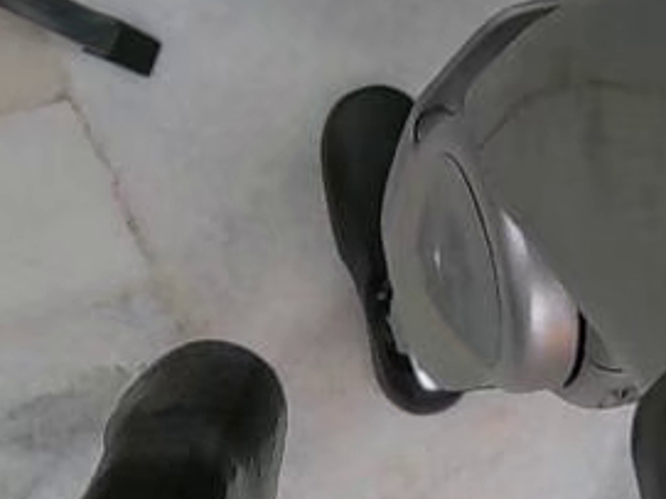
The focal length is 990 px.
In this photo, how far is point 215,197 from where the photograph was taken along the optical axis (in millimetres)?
557

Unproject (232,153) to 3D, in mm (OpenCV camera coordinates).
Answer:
(-55, -51, 555)

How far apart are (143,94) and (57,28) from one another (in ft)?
0.21

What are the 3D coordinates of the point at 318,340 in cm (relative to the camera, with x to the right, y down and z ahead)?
(-0.8, 5.4, 56.9)

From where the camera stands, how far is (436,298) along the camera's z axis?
0.32 meters

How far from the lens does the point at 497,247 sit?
0.757 ft

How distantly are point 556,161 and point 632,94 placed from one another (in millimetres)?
34

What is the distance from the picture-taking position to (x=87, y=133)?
21.66 inches

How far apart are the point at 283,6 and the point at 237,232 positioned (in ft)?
0.41

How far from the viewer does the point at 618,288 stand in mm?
154

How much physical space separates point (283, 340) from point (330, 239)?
64 mm

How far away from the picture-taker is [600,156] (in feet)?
0.51

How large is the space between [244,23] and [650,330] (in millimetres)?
433

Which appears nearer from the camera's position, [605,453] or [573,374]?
[573,374]

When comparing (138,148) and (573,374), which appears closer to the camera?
(573,374)

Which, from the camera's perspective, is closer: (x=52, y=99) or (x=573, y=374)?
(x=573, y=374)

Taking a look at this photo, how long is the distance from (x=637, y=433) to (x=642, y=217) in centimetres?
5.1

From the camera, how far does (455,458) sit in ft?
1.91

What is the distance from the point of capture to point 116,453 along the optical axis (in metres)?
0.08

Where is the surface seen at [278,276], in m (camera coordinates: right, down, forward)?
(-0.030, 0.017, 0.564)

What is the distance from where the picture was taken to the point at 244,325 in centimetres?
56.7
